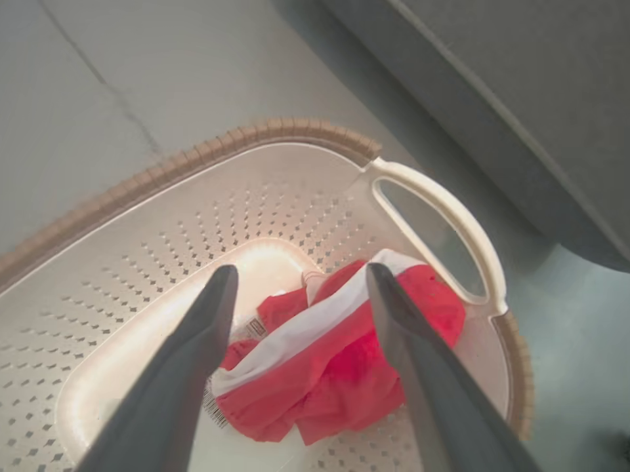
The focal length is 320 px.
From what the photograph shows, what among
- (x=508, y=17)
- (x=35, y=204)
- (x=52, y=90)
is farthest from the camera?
(x=52, y=90)

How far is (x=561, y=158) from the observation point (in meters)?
0.256

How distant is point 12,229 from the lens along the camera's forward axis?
0.283 m

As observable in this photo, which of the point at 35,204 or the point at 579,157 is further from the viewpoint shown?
the point at 35,204

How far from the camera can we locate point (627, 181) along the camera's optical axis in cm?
23.3

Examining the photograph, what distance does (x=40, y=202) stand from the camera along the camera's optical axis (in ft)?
0.976

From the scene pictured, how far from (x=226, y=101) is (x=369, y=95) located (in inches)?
6.17

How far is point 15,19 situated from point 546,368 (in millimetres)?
677

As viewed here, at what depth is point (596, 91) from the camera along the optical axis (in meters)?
0.216

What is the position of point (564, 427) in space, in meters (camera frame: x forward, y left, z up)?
(0.289, -0.238, -0.182)

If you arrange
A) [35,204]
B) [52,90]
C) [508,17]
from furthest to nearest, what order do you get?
[52,90] → [35,204] → [508,17]

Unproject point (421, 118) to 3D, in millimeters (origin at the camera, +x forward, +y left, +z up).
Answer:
(359, -118, 129)

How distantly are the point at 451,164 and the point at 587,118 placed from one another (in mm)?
142

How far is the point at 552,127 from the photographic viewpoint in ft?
0.814

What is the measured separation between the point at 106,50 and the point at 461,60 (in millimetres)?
378

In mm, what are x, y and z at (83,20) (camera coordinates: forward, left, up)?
(365, 271, 253)

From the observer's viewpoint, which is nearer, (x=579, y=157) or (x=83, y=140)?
(x=579, y=157)

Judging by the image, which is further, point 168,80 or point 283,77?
point 168,80

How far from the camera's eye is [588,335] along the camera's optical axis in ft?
1.038

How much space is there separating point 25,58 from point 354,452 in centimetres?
49.8

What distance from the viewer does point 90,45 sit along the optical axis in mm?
359

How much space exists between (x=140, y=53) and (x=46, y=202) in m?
0.205

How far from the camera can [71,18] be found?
1.188 feet
